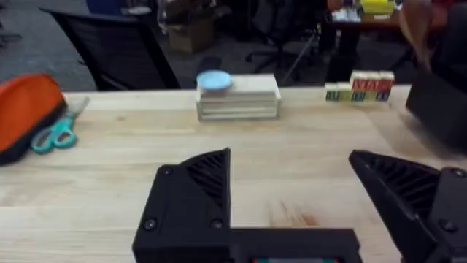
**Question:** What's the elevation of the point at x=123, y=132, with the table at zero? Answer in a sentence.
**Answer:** It's 0.0 centimeters up.

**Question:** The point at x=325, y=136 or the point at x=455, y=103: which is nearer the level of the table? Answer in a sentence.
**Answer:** It's the point at x=325, y=136.

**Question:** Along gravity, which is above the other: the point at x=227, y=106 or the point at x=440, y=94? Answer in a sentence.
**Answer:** The point at x=440, y=94 is higher.

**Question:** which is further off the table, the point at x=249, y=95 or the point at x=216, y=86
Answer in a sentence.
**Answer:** It's the point at x=216, y=86.

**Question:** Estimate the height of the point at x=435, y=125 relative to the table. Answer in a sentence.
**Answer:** Its height is 5.3 centimeters.

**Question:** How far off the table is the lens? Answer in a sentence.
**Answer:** It's 35.4 centimeters up.

